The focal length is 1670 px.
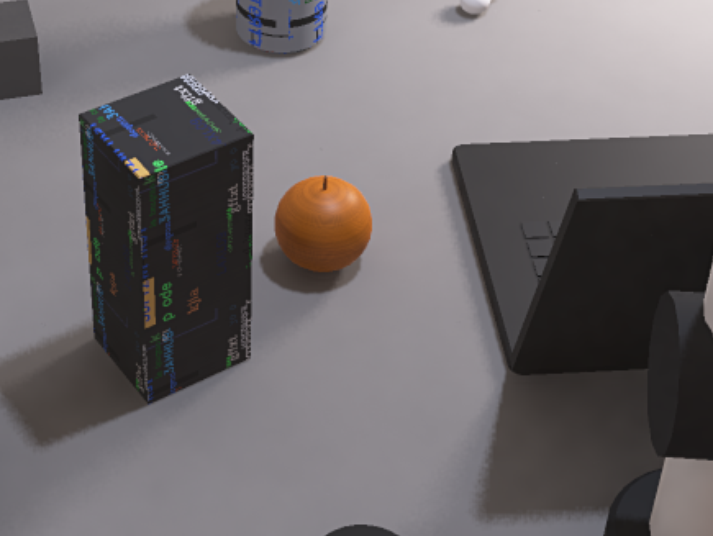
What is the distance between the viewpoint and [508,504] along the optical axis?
97.8 cm

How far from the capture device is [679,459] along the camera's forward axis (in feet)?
2.844

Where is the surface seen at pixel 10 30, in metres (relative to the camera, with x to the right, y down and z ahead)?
(-0.256, -0.176, 1.217)

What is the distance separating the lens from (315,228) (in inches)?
42.33

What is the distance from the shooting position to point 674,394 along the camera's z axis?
81.0 cm

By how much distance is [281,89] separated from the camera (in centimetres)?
126.7

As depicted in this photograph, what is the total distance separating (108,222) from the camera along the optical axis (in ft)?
3.151

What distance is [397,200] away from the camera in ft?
3.855

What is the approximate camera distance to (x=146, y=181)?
2.962 feet

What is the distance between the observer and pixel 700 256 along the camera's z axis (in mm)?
939
